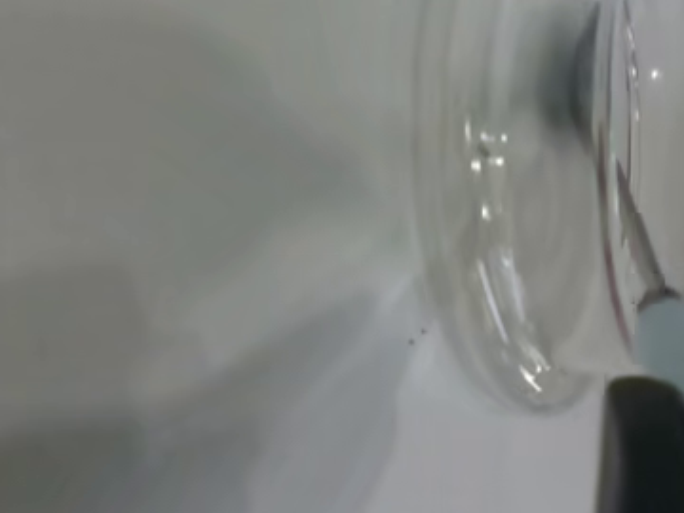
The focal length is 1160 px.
**In the actual world, the lid at <544, 202> is how far from the surface at <171, 2> (centimeters)?**
around 11.2 cm

**What's the range from the camera to the lid at <544, 202> (centimeters)?**
around 20.6 cm

**what is distance of the surface at <171, 2> to the camera
In centimeters, please.**
around 10.8 cm

**Compute the depth of the surface at <194, 253> in camera coordinates. In centimeters, please.**
around 11.4 cm

